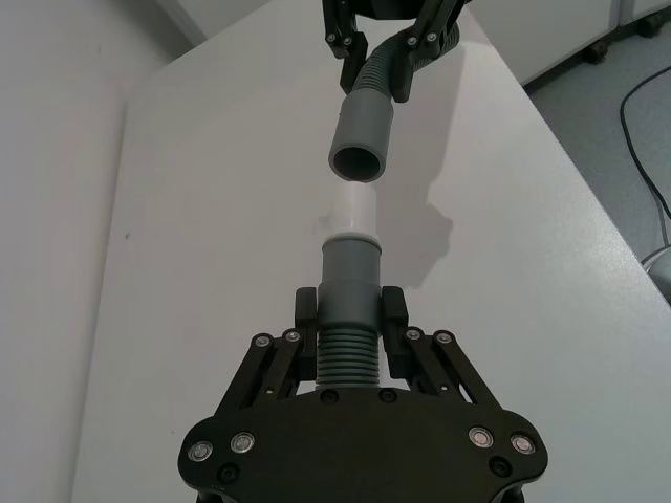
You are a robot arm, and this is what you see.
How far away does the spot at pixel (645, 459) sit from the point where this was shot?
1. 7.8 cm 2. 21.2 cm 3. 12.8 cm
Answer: 2. 21.2 cm
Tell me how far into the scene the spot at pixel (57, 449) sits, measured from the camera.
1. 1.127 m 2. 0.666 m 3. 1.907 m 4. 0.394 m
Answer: 4. 0.394 m
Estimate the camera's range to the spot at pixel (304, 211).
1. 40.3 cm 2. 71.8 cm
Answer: 1. 40.3 cm
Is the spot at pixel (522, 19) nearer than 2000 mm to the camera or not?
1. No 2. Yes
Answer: 2. Yes
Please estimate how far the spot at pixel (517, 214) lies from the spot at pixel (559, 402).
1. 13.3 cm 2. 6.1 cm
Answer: 1. 13.3 cm
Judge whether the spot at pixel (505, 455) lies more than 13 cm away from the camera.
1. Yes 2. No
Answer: 2. No
